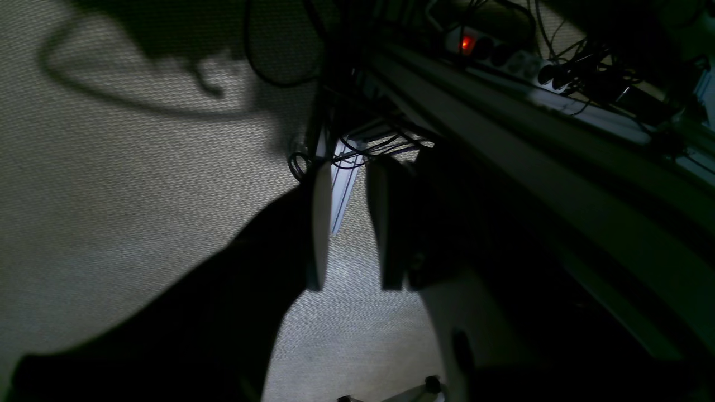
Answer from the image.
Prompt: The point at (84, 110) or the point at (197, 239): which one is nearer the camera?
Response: The point at (84, 110)

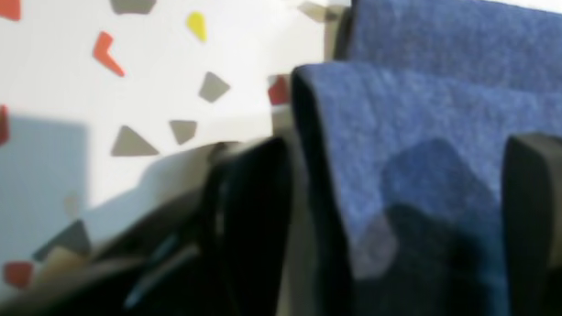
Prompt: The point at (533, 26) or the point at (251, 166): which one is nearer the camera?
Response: The point at (251, 166)

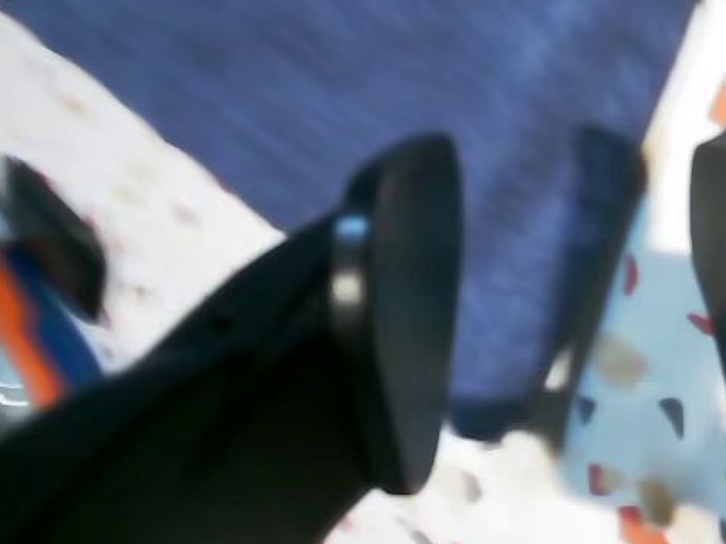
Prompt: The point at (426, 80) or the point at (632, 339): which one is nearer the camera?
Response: The point at (632, 339)

